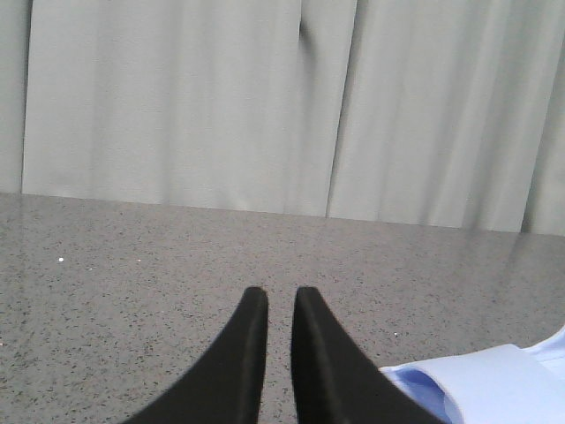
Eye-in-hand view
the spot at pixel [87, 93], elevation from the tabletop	14 centimeters
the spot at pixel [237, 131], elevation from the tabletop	12 centimeters
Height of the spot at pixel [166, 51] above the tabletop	21 centimeters
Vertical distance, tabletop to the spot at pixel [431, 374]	6 centimeters
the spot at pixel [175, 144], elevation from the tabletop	8 centimeters
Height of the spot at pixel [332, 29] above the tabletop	28 centimeters
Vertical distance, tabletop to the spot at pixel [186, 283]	0 centimeters
